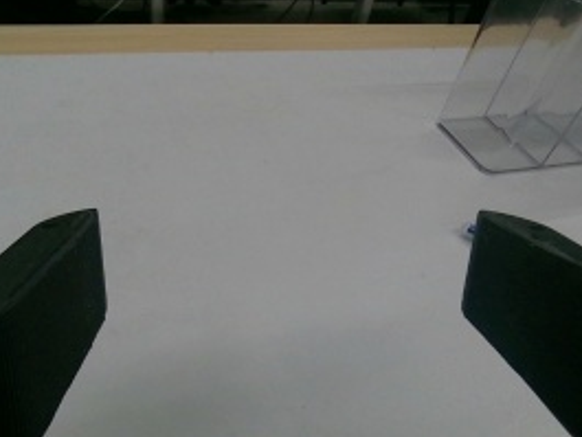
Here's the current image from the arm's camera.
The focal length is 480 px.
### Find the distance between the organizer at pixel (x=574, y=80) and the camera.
around 267mm

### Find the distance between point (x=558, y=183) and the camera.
around 311mm

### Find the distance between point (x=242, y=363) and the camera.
around 181mm

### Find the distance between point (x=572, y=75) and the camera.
around 264mm

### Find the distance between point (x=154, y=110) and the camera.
around 294mm

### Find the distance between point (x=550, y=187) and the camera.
around 305mm

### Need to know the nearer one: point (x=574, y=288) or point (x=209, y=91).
point (x=574, y=288)

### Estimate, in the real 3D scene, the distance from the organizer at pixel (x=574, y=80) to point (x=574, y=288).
around 230mm

